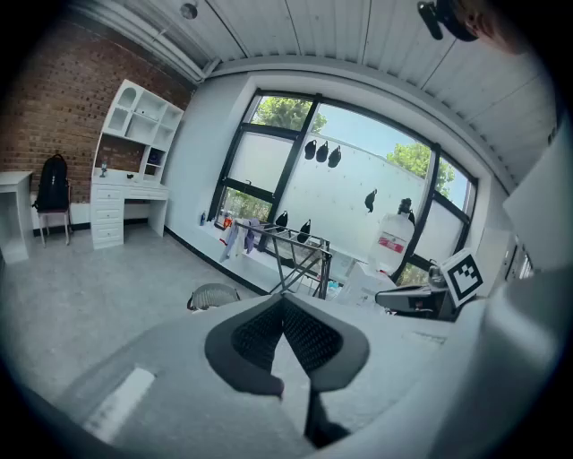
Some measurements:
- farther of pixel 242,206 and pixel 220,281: Pixel 242,206
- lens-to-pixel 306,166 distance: 1.5 m
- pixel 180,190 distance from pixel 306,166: 1.8 m
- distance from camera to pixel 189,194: 1.6 m
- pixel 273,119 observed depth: 1.6 m
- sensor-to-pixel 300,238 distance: 1.6 m
